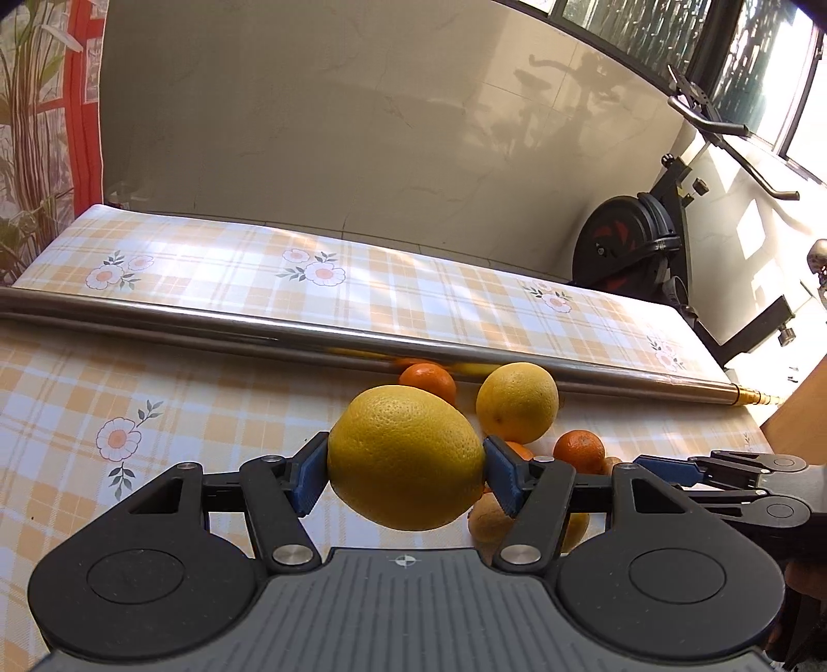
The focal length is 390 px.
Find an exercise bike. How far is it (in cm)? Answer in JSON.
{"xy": [633, 243], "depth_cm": 109.8}
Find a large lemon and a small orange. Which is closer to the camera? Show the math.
Large lemon: at (406, 458), depth ≈ 11.5 cm
Small orange: at (426, 376), depth ≈ 24.7 cm
Depths: 11.5 < 24.7
Closer: large lemon
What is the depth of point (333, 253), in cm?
38.7
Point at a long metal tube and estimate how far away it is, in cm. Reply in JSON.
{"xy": [170, 325], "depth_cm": 23.0}
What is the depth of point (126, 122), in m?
0.94
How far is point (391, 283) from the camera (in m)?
0.37
